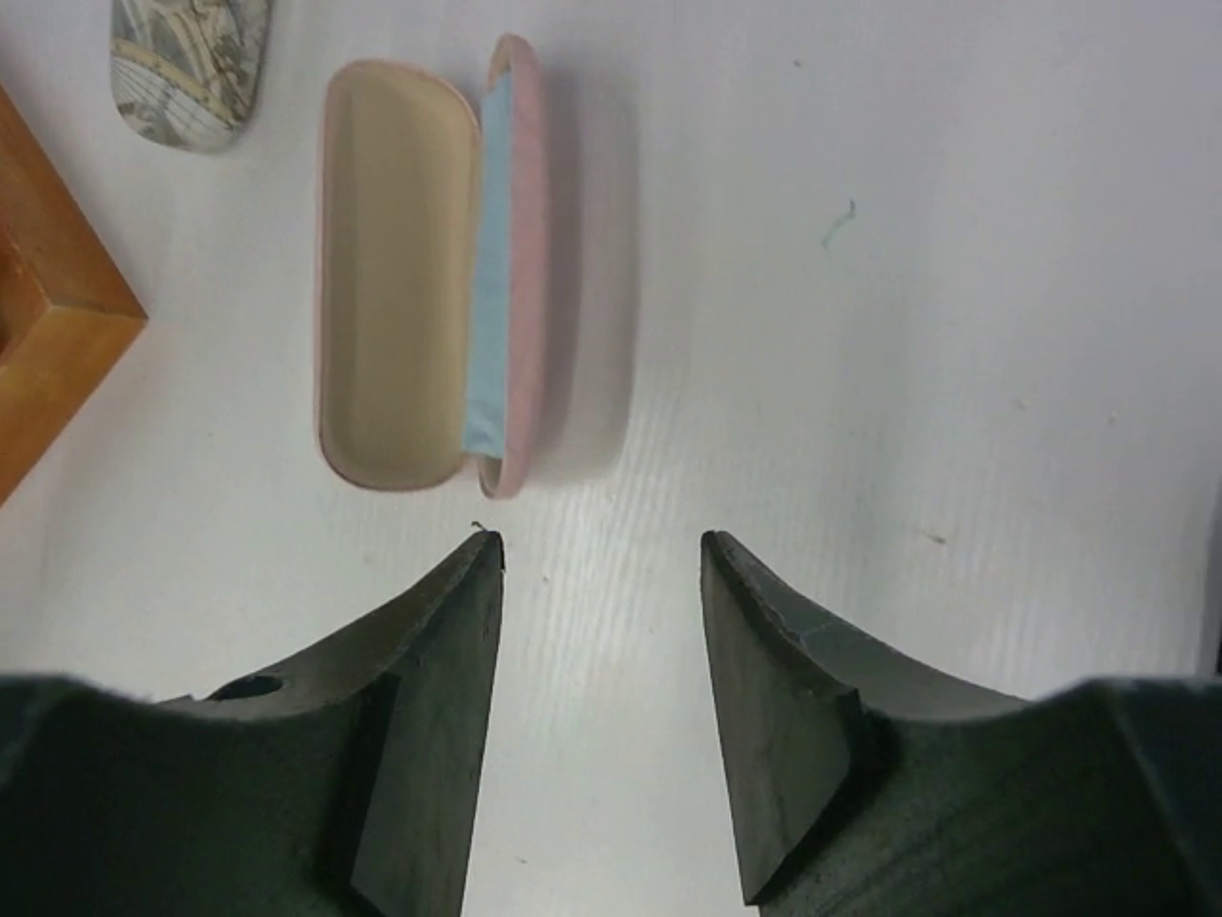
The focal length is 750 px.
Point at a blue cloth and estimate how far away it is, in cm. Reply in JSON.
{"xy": [489, 297], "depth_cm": 28.1}
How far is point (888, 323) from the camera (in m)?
0.249
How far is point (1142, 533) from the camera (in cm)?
22.5
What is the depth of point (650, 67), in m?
0.275
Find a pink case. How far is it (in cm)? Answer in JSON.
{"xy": [401, 132], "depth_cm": 27.9}
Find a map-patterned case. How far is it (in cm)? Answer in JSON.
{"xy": [184, 56], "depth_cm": 30.9}
